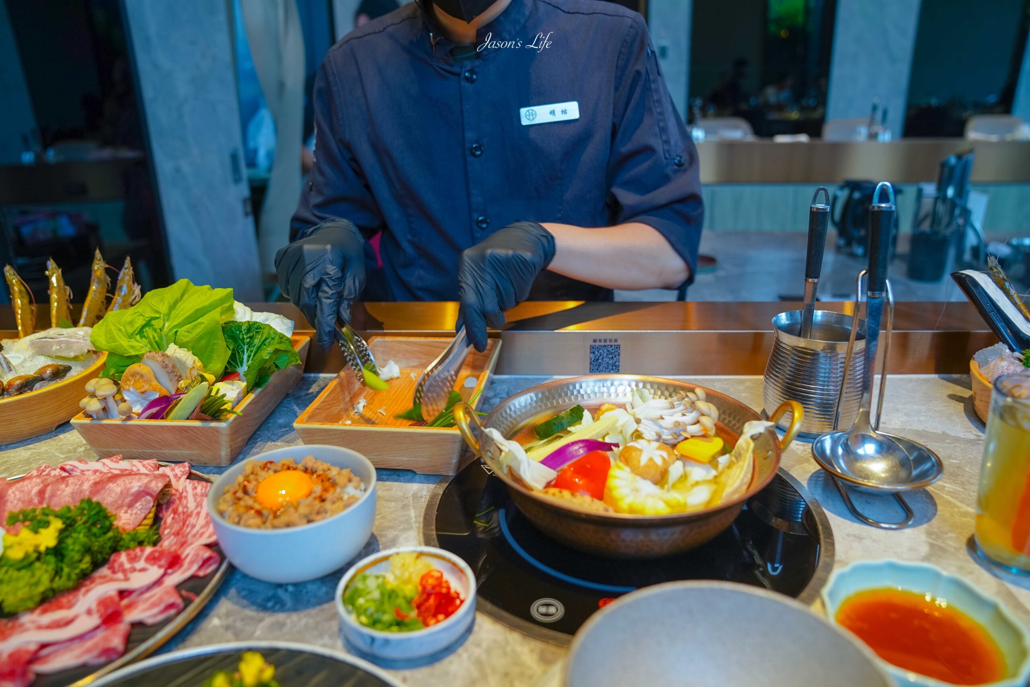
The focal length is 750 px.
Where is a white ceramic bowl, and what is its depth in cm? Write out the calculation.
Pixel: (300, 540)
Opposite edges: (225, 552), (374, 494)
Apparent size = √((374 − 225)² + (552 − 494)²) = 160 px
Real size ≈ 10.9 cm
Distance = focal length × real size / apparent size = 750 × 10.9 / 160 = 51.1 cm
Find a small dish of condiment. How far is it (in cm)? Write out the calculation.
Pixel: (406, 601)
Opposite edges: (338, 614), (475, 589)
Apparent size = √((475 − 338)² + (614 − 589)²) = 139 px
Real size ≈ 9.1 cm
Distance = focal length × real size / apparent size = 750 × 9.1 / 139 = 49.1 cm
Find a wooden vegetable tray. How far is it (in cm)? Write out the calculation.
Pixel: (193, 432)
Opposite edges: (96, 452), (300, 380)
Apparent size = √((300 − 96)² + (452 − 380)²) = 216 px
Real size ≈ 19.4 cm
Distance = focal length × real size / apparent size = 750 × 19.4 / 216 = 67.4 cm
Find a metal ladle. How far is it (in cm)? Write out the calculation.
Pixel: (864, 438)
Opposite edges: (876, 524), (880, 184)
Apparent size = √((880 − 876)² + (524 − 184)²) = 340 px
Real size ≈ 27.5 cm
Distance = focal length × real size / apparent size = 750 × 27.5 / 340 = 60.7 cm
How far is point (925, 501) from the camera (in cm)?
60.0
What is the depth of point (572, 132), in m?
1.018
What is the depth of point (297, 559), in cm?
51.0
